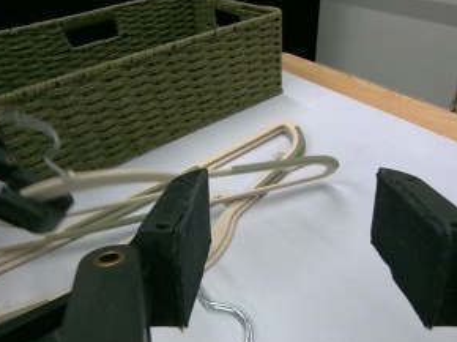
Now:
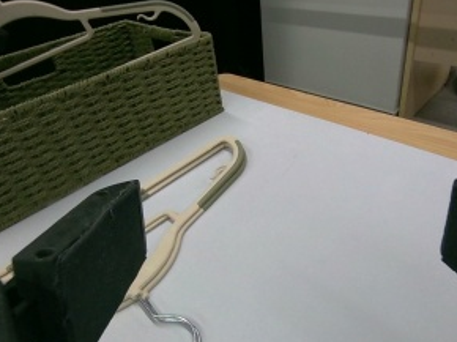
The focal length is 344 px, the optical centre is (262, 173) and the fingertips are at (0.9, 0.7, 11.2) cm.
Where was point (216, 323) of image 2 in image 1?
[267, 318]
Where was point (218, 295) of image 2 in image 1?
[271, 289]
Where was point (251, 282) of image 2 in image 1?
[306, 281]
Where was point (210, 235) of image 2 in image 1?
[265, 224]
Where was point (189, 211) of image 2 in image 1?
[245, 196]
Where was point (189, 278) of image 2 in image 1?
[242, 267]
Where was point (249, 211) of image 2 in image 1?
[307, 205]
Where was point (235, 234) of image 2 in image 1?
[291, 226]
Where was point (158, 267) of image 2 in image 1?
[212, 251]
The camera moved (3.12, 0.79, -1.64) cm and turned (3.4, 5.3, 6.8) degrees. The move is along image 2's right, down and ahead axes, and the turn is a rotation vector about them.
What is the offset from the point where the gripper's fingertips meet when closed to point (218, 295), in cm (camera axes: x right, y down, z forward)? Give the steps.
In image 1: (271, 289)
Lens distortion: small
With the camera's turn undone = (271, 289) rotated by (-3.4, -5.3, -6.8) degrees = (254, 312)
Shift in x = 254 - 218 = 36 px
Pixels from centre = 254 - 262 = -8 px
Depth = (focal length * move right - pixels from centre * move ahead) / shift = (344 * 3.12 - (-8) * (-1.64)) / 36 = (1073.28 - 13.12) / 36 = 1060.16 / 36 = 29.4 cm
Right of the camera = (x - centre x) * depth / focal length = (218 - 262) * 29.4 / 344 = -3.8 cm
Down from the camera = (y - centre y) * depth / focal length = (295 - 173) * 29.4 / 344 = 10.4 cm
Offset = (right, down, depth) - fingertips = (-3.8, 10.4, 29.4) - (0.9, 0.7, 11.2) = (-4.7, 9.7, 18.2) cm
Between the fingers? no
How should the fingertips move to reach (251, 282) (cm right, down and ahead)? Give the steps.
In image 1: (306, 281)
Lens distortion: small
With the camera's turn undone = (306, 281) rotated by (-3.4, -5.3, -6.8) degrees = (288, 299)
Shift in x = 288 - 251 = 37 px
Pixels from centre = 288 - 262 = 26 px
Depth = (focal length * move right - pixels from centre * move ahead) / shift = (344 * 3.12 - 26 * (-1.64)) / 37 = (1073.28 - (-42.64)) / 37 = 1115.92 / 37 = 30.2 cm
Right of the camera = (x - centre x) * depth / focal length = (251 - 262) * 30.2 / 344 = -1.0 cm
Down from the camera = (y - centre y) * depth / focal length = (282 - 173) * 30.2 / 344 = 9.6 cm
Offset = (right, down, depth) - fingertips = (-1.0, 9.6, 30.2) - (0.9, 0.7, 11.2) = (-1.9, 8.9, 19.0) cm
Between the fingers? no
